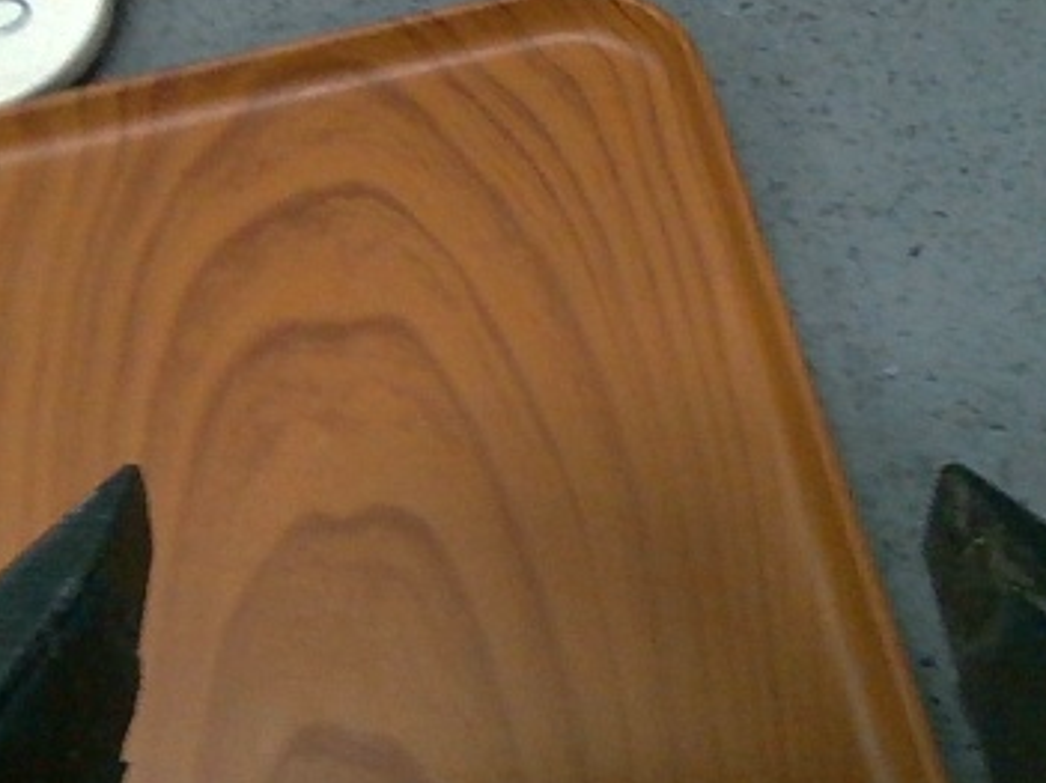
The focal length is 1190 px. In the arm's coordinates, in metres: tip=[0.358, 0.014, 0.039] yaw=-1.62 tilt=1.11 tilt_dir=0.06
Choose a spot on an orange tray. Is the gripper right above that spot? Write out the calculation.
Orange tray: at (520, 632)
Going straight down, the gripper lands at: (614, 762)
Offset right in the picture ≈ -0.016 m
Offset up in the picture ≈ 0.024 m
Picture right, in the arm's axes = (cos(yaw), sin(yaw)) = (cos(-1.62), sin(-1.62)) = (-0.049, -0.999)
Picture up, in the arm's axes = (-sin(yaw), cos(yaw)) = (0.999, -0.049)
Move = offset right * picture right + offset up * picture up = -0.016 * (-0.049, -0.999) + 0.024 * (0.999, -0.049) = (0.025, 0.015) m
Target = tip + move = (0.358, 0.014) + (0.025, 0.015) = (0.383, 0.029) m
Distance to move = sqrt(0.025^2 + 0.015^2) = 0.029 m
Lined up (within 0.02 m)? 0.029 >= 0.02, so no
